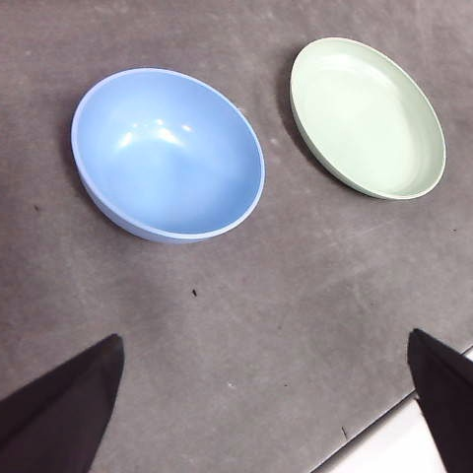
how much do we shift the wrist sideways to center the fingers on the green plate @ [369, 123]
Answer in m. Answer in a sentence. Centering the tool tip on the green plate @ [369, 123] calls for a sideways translation of 0.113 metres to the right.
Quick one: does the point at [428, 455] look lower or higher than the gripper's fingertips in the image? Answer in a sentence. The point at [428, 455] is lower in the image.
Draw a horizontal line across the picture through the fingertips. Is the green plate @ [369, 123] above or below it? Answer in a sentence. In the picture, the green plate @ [369, 123] is above the fingertips.
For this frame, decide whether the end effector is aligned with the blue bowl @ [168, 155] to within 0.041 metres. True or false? False
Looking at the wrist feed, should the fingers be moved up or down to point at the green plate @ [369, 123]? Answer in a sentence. For the jaws to point directly at the green plate @ [369, 123], the camera frame direction is up.
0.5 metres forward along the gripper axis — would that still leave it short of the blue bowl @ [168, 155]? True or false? False
